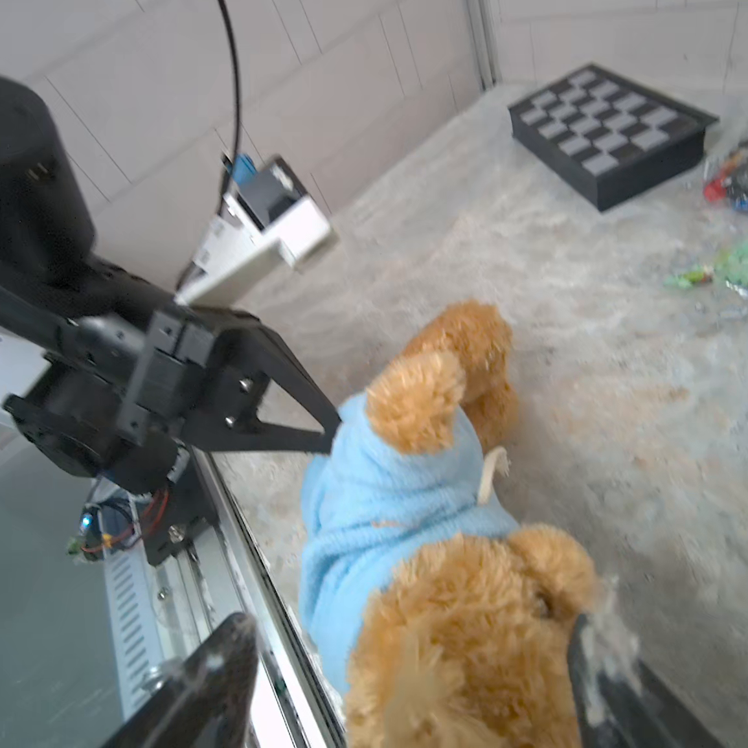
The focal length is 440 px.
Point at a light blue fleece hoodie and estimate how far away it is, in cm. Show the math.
Location: (385, 503)
Edges: (300, 590), (472, 426)
Size in pixels = √((472 - 300)² + (590 - 426)²) = 238 px
True size ≈ 10.8 cm
Distance from the camera = focal length × true size / size in pixels = 440 × 10.8 / 238 = 20.0 cm
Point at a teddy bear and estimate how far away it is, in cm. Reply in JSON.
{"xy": [445, 598], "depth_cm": 14.6}
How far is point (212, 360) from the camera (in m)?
0.214
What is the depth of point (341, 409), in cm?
24.8
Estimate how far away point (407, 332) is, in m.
0.476
